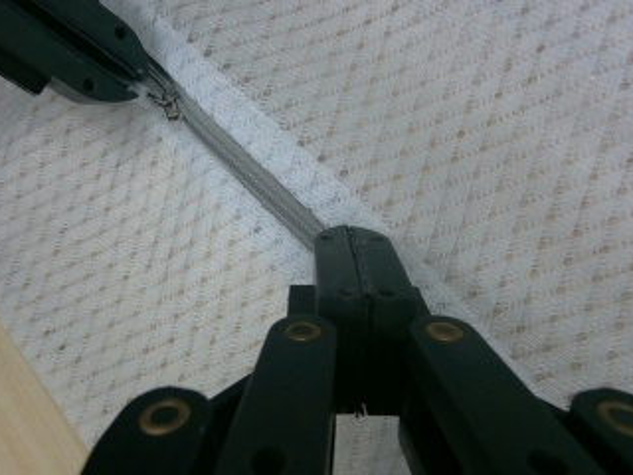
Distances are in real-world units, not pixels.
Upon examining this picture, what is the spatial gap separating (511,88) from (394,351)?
0.072m

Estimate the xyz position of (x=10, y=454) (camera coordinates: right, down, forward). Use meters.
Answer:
(-0.095, 0.067, 0.131)

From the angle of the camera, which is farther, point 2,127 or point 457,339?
point 2,127

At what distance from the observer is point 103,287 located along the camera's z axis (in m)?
0.127

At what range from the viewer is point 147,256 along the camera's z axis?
0.125m

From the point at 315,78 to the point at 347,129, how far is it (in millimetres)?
17

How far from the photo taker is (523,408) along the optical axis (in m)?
0.051

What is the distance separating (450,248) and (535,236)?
1.9cm

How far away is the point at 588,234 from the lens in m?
0.097

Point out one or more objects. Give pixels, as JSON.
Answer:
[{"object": "mesh", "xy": [535, 149]}]

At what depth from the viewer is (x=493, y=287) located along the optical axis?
0.333 feet

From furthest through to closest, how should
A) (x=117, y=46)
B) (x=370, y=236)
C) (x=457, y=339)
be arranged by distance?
1. (x=117, y=46)
2. (x=370, y=236)
3. (x=457, y=339)

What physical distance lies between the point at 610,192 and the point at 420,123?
1.80 inches

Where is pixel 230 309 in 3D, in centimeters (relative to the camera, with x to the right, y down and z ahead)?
(-2.3, 2.0, 11.7)

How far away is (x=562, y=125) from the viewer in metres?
0.100

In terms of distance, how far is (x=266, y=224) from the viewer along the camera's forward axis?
11.8cm

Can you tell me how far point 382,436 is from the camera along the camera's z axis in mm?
103

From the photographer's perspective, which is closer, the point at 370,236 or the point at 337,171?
the point at 370,236
